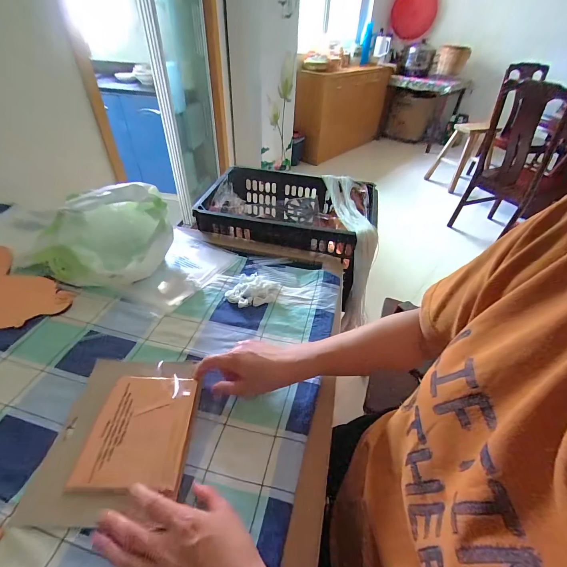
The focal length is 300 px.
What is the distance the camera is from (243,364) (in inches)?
15.23

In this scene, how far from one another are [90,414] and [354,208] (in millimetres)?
703

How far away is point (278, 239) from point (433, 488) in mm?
582

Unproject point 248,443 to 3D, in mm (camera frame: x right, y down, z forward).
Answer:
(-43, 200, 372)

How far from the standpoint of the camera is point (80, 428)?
1.219 feet

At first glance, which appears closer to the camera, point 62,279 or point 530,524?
point 530,524

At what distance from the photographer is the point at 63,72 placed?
103.8 centimetres

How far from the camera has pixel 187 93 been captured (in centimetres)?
174.6

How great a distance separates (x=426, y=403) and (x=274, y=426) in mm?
200

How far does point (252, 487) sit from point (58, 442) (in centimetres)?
24.2

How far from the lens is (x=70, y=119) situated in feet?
3.81

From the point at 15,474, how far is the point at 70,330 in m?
0.20

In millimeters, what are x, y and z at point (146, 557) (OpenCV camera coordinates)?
(-117, 234, 253)

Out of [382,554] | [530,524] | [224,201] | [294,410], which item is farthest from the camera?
[224,201]

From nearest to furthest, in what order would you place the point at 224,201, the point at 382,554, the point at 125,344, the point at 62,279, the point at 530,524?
the point at 530,524 < the point at 382,554 < the point at 125,344 < the point at 62,279 < the point at 224,201

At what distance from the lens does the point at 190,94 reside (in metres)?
1.76

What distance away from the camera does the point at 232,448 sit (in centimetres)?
36.6

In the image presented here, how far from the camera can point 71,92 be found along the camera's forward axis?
109.1cm

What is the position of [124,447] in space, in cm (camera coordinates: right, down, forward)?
(-18.3, 18.9, 34.2)

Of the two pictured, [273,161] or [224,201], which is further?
[273,161]

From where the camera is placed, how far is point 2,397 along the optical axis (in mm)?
399

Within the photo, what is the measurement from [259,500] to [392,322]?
0.27 m

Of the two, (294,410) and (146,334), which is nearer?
(294,410)
